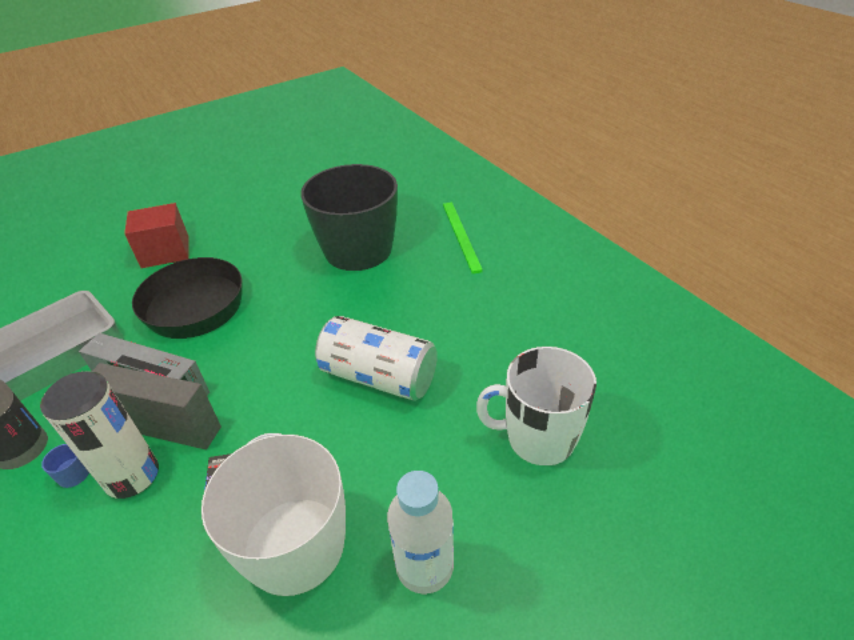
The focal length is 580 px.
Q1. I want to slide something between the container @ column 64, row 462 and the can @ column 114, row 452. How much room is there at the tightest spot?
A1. About 19 mm

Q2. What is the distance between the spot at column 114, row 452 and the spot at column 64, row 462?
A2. About 116 mm

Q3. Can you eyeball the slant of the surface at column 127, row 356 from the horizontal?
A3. About 1 deg

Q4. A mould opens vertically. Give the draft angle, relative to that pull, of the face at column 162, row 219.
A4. About 89 deg

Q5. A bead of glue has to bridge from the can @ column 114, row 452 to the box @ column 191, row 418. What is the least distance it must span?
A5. About 20 mm

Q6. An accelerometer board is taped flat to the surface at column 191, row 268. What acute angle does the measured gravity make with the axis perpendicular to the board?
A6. About 74 deg

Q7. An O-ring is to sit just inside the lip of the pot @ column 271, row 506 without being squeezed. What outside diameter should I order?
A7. About 107 mm

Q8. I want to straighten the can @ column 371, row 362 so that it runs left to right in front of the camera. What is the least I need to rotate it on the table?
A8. About 24 deg

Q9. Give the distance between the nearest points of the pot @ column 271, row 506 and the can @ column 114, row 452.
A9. About 110 mm

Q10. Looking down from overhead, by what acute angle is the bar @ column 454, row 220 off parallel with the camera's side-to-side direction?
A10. About 78 deg

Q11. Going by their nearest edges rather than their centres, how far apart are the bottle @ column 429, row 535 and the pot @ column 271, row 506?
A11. About 40 mm

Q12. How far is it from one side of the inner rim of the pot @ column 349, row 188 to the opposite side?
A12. About 121 mm

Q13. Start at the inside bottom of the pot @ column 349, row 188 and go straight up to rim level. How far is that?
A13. About 100 mm

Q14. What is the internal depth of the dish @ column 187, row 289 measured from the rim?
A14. About 26 mm

